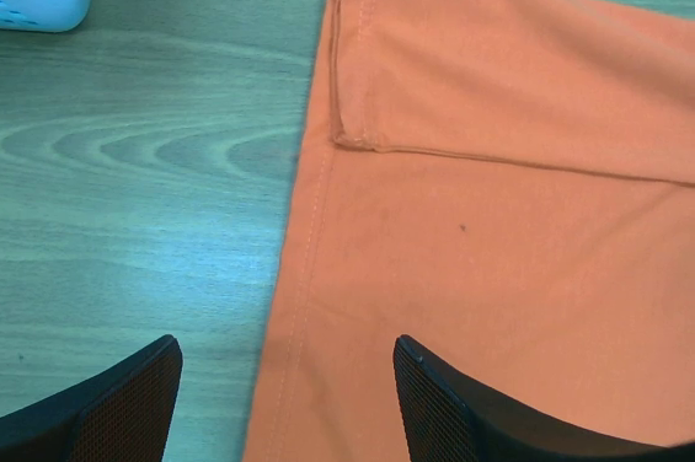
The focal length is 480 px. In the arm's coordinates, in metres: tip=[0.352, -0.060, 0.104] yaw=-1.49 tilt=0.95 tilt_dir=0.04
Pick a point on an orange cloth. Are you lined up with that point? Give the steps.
Orange cloth: at (493, 204)
Spot straight below the gripper: (285, 332)
Gap right in the image ≈ 0.108 m
Gap up in the image ≈ 0.065 m
Image right, in the arm's axes = (cos(yaw), sin(yaw)) = (cos(-1.49), sin(-1.49)) = (0.081, -0.997)
Image up, in the arm's axes = (-sin(yaw), cos(yaw)) = (0.997, 0.081)
Move = gap right * image right + gap up * image up = 0.108 * (0.081, -0.997) + 0.065 * (0.997, 0.081) = (0.074, -0.102) m
New position = tip + move = (0.352, -0.060) + (0.074, -0.102) = (0.426, -0.162) m
Length of the move = sqrt(0.074^2 + (-0.102)^2) = 0.126 m
Lined up (within 0.02 m)? 0.126 >= 0.02, so no
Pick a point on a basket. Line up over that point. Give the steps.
Basket: at (1, 7)
Spot straight below the gripper: (285, 332)
Gap right in the image ≈ -0.119 m
Gap up in the image ≈ 0.139 m
Image right, in the arm's axes = (cos(yaw), sin(yaw)) = (cos(-1.49), sin(-1.49)) = (0.081, -0.997)
Image up, in the arm's axes = (-sin(yaw), cos(yaw)) = (0.997, 0.081)
Move = gap right * image right + gap up * image up = -0.119 * (0.081, -0.997) + 0.139 * (0.997, 0.081) = (0.129, 0.130) m
New position = tip + move = (0.352, -0.060) + (0.129, 0.130) = (0.481, 0.070) m
Length of the move = sqrt(0.129^2 + 0.130^2) = 0.183 m
Lined up before the move (within 0.02 m)? 0.183 >= 0.02, so no
